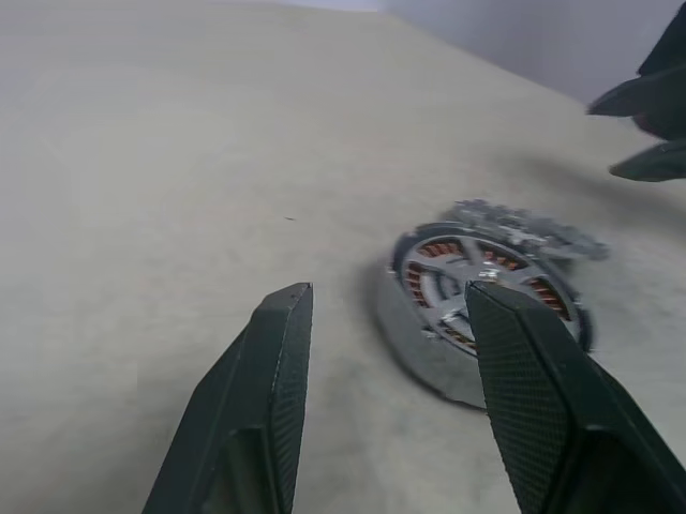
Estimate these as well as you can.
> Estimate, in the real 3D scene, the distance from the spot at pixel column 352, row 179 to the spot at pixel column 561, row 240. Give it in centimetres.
12.1 centimetres.
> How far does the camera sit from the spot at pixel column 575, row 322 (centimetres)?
16.5 centimetres.
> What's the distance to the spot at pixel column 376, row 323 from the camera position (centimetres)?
16.9 centimetres.
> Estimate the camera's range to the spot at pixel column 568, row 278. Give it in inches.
8.7 inches.
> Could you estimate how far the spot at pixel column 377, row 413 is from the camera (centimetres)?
13.7 centimetres.
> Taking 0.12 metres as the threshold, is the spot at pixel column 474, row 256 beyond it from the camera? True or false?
True.
